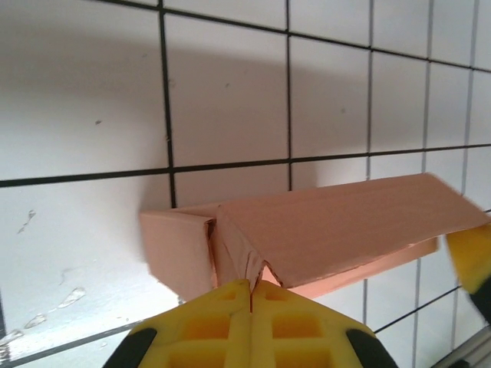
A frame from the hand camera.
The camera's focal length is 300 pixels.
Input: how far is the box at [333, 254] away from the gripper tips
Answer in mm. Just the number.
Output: 31
